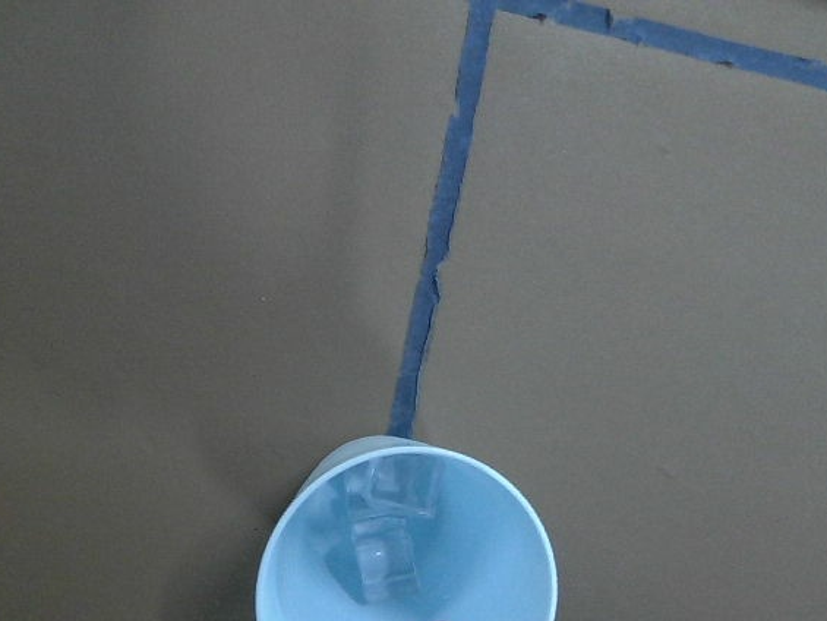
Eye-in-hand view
Q: Figure out the length of the ice seen at (382, 541).
A: 29 mm.
Q: how wide is the ice seen at (382, 541), more than 50 mm? True or false?
A: False.
Q: Compute the depth of the ice seen at (382, 541) in camera coordinates.
A: 249 mm.
